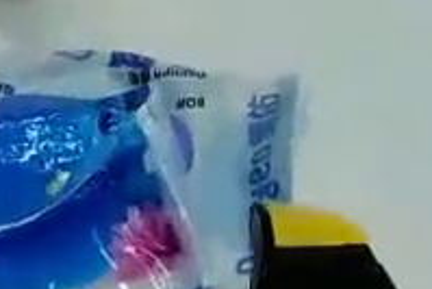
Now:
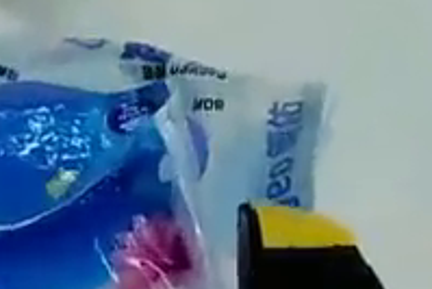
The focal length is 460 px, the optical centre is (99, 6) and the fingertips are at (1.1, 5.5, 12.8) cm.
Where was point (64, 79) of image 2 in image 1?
[56, 89]
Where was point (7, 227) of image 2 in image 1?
[10, 225]
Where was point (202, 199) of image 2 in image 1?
[189, 189]
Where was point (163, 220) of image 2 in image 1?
[155, 210]
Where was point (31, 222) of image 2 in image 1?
[32, 220]
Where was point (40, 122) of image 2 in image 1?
[36, 131]
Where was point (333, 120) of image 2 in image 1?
[309, 108]
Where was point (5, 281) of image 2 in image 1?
[12, 275]
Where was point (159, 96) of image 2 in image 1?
[142, 96]
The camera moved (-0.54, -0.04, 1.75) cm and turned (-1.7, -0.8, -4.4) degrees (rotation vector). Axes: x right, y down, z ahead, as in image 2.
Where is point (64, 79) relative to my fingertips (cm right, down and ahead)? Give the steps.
In image 1: (56, 89)
Lens distortion: small
Without the rotation = (56, 89) rotated by (1.7, 0.8, 4.4) degrees = (57, 72)
Shift in x = 57 - 64 = -7 px, too small to triangulate
Depth ≈ 22.7 cm
Right of the camera = (x - centre x) × depth / focal length = (64 - 99) × 22.7 / 460 = -1.7 cm
Down from the camera = (y - centre y) × depth / focal length = (79 - 6) × 22.7 / 460 = 3.6 cm
From the fingertips = (right, down, depth) - fingertips = (-1.7, 3.6, 22.7) - (1.1, 5.5, 12.8) = (-2.8, -1.9, 9.9) cm
Would the fingertips close on that exact spot? no
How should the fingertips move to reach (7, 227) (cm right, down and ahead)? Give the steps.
In image 1: (10, 225)
Lens distortion: large, but it mostly cancels out here
Without the rotation = (10, 225) rotated by (1.7, 0.8, 4.4) degrees = (2, 201)
Shift in y = 201 - 227 = -26 px
Pixels from centre = 201 - 6 = 195 px
Depth = (focal length × move down - pixels from centre × move ahead) / shift = (460 × (-0.04) - 195 × 1.75) / (-26) = (-18.4 - 341.25) / (-26) = -359.65 / (-26) = 13.8 cm
Right of the camera ≈ -3.0 cm
Down from the camera ≈ 7.3 cm
From the fingertips = (right, down, depth) - fingertips = (-3.0, 7.3, 13.8) - (1.1, 5.5, 12.8) = (-4.1, 1.8, 1.0) cm
Would the fingertips close on that exact spot? maybe
